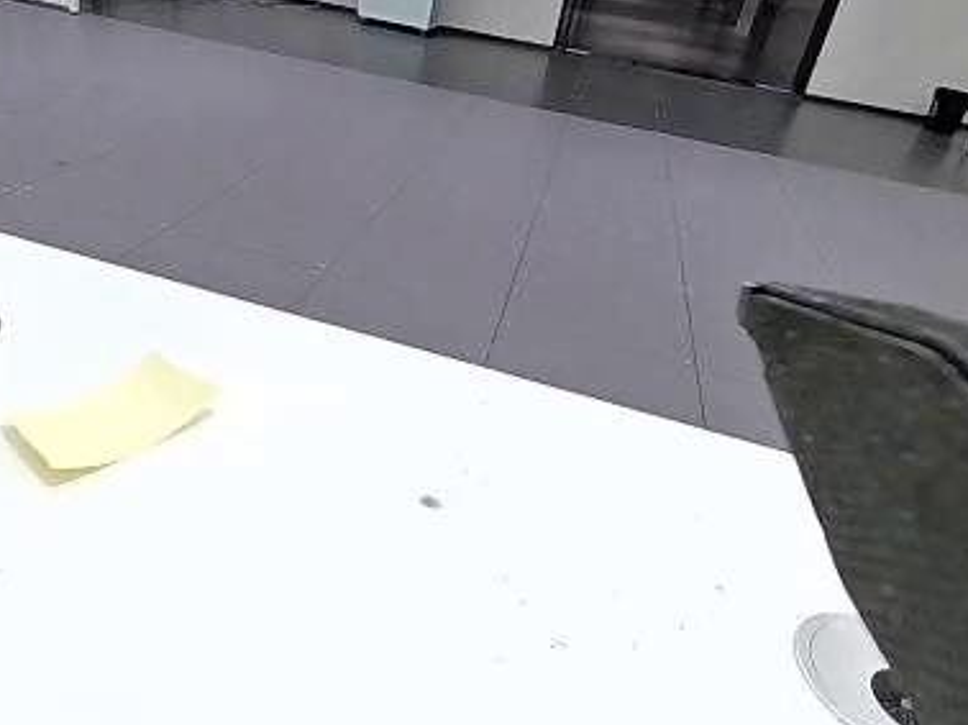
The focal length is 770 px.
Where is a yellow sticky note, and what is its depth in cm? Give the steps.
Location: (83, 434)
Edges: (35, 450), (202, 379)
Size in pixels = sqrt((202 - 35)^2 + (450 - 379)^2) = 181 px
True size ≈ 9.0 cm
Distance = focal length * true size / size in pixels = 770 * 9.0 / 181 = 38.3 cm
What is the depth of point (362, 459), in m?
0.40
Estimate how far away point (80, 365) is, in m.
0.43
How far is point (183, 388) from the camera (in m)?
0.42
